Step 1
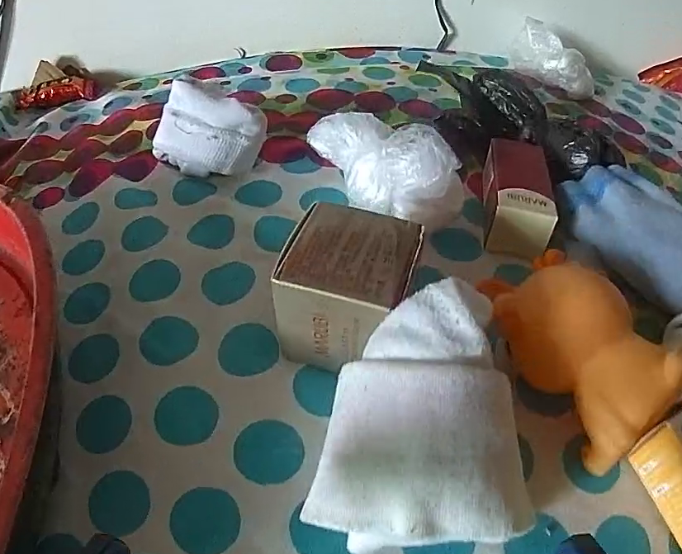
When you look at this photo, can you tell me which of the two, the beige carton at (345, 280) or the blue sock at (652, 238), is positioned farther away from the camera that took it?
Probably the blue sock.
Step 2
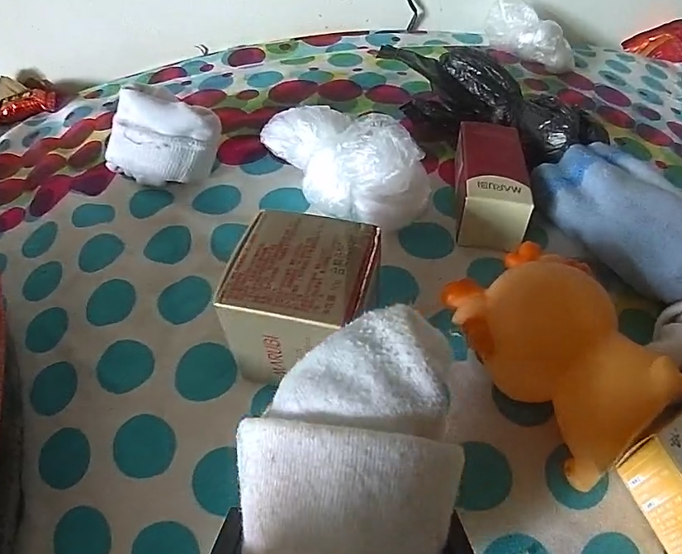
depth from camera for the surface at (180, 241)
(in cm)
The depth is 23.1 cm.
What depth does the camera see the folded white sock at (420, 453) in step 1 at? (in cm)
Roughly 12.9 cm from the viewpoint.
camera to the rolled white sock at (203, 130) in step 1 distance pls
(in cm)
Maybe 25.7 cm.
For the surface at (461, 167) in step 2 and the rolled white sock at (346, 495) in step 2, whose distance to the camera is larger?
Probably the surface at (461, 167) in step 2.
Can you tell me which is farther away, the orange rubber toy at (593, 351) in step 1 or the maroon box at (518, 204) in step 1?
The maroon box, by depth.
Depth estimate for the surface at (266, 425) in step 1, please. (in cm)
17.7 cm or so.
